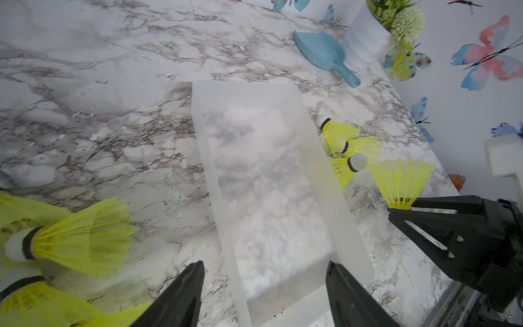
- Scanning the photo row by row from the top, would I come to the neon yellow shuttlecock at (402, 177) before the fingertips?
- Yes
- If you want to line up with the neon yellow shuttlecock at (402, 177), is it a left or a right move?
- Right
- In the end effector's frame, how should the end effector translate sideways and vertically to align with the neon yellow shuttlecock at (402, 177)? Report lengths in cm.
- Right 16.6 cm / down 2.3 cm
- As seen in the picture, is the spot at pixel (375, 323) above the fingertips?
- No
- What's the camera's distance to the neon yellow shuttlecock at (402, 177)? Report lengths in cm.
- 22.0 cm
